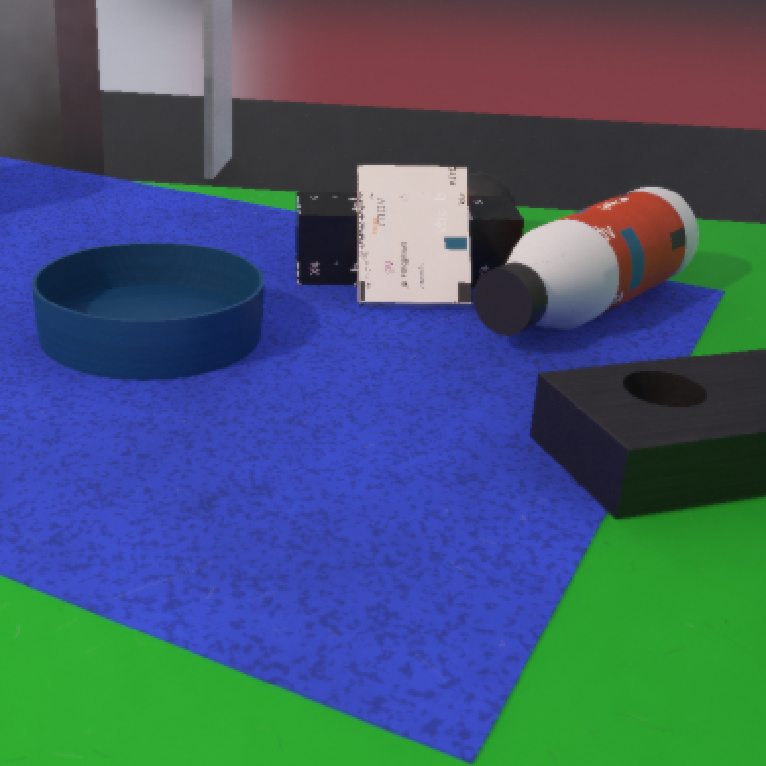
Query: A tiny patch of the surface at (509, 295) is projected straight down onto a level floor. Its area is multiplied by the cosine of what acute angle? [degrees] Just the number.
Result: 90
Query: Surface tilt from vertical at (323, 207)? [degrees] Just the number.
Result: 89
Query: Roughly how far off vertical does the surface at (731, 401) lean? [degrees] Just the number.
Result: 90
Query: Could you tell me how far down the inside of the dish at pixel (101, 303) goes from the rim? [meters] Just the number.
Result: 0.021
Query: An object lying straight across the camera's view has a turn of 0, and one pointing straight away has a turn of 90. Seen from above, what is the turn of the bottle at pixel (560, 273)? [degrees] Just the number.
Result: 52
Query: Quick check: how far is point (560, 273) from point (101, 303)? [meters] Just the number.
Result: 0.212
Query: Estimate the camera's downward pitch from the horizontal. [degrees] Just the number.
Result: 25
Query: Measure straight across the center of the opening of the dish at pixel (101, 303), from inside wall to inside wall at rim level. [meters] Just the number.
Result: 0.099
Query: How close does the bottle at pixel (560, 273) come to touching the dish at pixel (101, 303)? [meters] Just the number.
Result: 0.094
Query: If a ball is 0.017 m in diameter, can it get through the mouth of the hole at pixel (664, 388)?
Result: Yes
